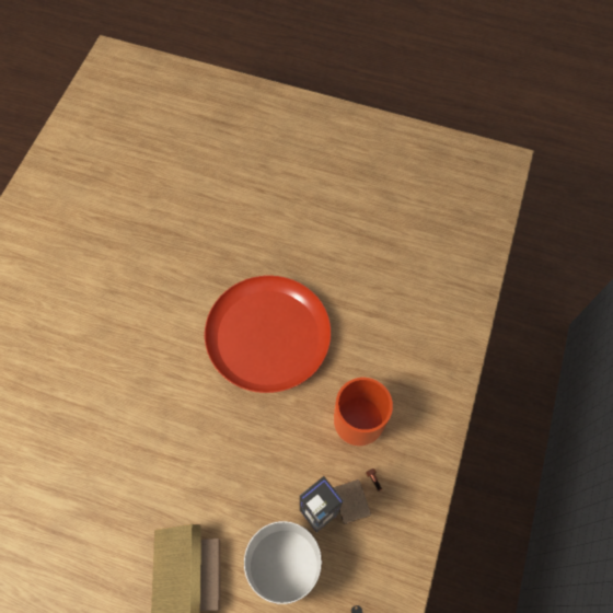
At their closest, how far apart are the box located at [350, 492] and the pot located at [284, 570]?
0.062 m
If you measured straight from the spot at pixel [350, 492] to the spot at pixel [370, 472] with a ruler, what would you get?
0.049 m
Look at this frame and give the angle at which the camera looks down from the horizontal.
66°
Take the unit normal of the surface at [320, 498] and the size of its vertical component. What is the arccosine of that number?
0°
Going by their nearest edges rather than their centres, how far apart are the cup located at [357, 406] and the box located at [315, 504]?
0.098 m
